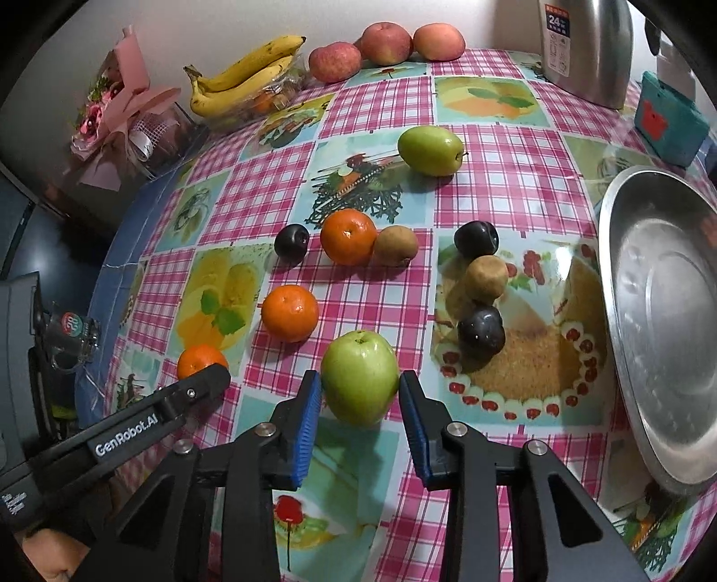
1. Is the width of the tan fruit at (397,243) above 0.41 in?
yes
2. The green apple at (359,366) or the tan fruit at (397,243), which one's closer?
the green apple
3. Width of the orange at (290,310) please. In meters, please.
0.035 m
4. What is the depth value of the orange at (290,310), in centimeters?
15.5 cm
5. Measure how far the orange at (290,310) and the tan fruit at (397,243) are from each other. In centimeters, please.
7.2 cm
